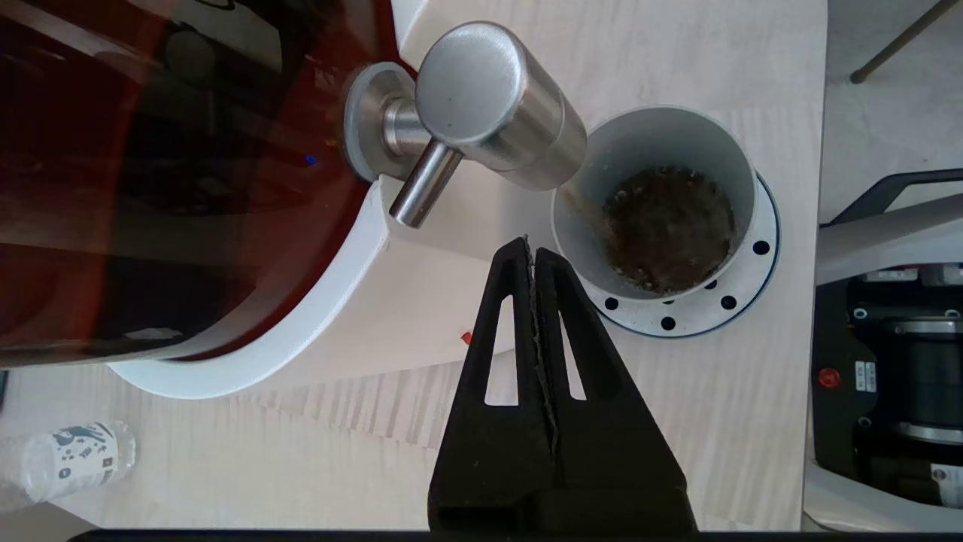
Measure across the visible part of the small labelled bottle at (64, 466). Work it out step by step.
Physical span: about 6.7 cm
Opposite edges: (56, 431), (71, 493)
Apparent span = sqrt((71 - 56)^2 + (493 - 431)^2) = 64 px
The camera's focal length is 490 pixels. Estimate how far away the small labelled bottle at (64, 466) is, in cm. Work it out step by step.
Depth = focal length * physical span / apparent span = 490 * 6.7 / 64 = 51.3 cm
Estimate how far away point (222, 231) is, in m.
0.124
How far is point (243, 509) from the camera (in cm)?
48.7
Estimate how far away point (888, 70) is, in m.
0.907
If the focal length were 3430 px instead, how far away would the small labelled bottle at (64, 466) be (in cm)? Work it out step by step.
Depth = focal length * physical span / apparent span = 3430 * 6.7 / 64 = 359.1 cm
